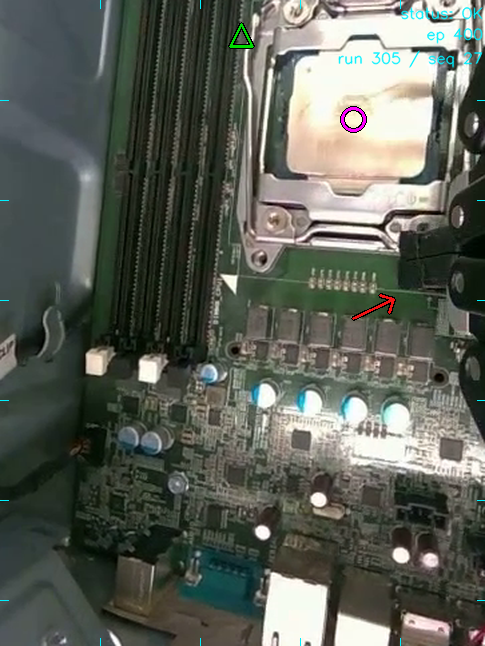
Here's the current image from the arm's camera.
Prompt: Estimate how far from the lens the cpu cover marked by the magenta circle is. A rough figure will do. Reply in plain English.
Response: About 16 centimetres from the camera.

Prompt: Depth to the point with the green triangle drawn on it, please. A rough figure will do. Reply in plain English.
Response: Roughly 18 centimetres from the viewpoint.

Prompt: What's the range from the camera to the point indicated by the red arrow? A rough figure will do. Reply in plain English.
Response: Somewhere near 17 centimetres.

